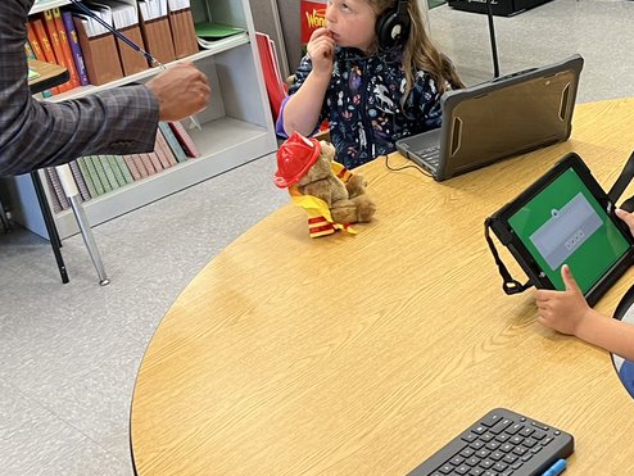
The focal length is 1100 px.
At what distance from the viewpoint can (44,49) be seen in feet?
11.6

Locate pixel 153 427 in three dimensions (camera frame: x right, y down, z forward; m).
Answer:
(-0.20, 0.24, 1.48)

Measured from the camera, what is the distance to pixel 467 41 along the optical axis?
493 centimetres

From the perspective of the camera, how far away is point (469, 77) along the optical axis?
4463 millimetres

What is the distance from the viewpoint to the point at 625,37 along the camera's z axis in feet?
15.0

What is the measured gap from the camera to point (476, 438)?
129 cm

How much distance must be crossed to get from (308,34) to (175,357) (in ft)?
8.67

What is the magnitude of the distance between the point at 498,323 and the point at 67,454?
145 cm

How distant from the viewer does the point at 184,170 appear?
3978 mm

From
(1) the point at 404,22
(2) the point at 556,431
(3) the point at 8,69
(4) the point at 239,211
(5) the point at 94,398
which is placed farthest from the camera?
(4) the point at 239,211

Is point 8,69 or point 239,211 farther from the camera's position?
point 239,211

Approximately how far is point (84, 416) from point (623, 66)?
99.4 inches

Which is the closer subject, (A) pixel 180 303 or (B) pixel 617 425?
(B) pixel 617 425

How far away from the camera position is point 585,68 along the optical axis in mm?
4292

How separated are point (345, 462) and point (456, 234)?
1.88 ft

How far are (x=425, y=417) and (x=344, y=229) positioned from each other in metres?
0.57

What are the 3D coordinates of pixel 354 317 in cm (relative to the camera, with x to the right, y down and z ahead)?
(6, 11, 162)

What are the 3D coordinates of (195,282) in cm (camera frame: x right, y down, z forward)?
(-19, 7, 183)

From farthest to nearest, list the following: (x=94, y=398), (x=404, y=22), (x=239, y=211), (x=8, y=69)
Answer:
(x=239, y=211) → (x=94, y=398) → (x=404, y=22) → (x=8, y=69)

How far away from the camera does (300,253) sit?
1.85m

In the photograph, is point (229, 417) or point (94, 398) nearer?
point (229, 417)

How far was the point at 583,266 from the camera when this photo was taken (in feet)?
5.11

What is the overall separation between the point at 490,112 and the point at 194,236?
184 centimetres
